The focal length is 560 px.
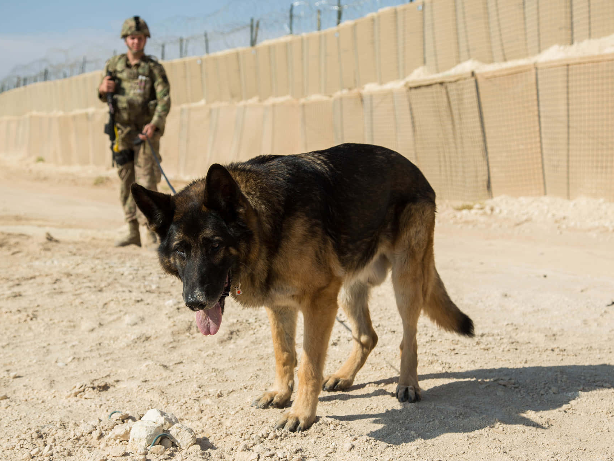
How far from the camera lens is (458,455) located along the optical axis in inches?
121

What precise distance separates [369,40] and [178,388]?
40.0 feet

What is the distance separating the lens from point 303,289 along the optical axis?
132 inches

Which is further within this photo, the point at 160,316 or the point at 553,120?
the point at 553,120

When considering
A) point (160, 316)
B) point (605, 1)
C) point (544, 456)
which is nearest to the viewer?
point (544, 456)

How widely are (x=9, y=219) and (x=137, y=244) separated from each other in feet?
12.4

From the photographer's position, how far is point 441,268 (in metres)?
7.25

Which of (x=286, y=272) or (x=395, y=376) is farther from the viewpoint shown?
(x=395, y=376)

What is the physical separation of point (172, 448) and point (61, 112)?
27317 mm

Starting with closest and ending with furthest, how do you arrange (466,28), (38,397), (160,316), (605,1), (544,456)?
(544,456), (38,397), (160,316), (605,1), (466,28)

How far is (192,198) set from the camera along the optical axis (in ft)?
10.6

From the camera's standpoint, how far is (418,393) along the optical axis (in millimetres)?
3854

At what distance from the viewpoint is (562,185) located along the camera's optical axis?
1004 cm

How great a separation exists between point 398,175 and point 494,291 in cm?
279

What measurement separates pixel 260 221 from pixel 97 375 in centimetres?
198

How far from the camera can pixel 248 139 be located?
54.7ft

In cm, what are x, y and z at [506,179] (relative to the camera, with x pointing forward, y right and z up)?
(1084, 388, 99)

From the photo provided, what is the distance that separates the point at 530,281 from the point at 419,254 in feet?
10.5

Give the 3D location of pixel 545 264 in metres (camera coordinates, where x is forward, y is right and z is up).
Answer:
(7.50, 3.20, -0.45)

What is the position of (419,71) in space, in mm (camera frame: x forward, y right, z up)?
(13083, 2626, 3707)

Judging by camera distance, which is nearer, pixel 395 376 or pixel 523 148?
pixel 395 376

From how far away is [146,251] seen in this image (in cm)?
809

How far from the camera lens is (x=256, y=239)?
3.21 metres
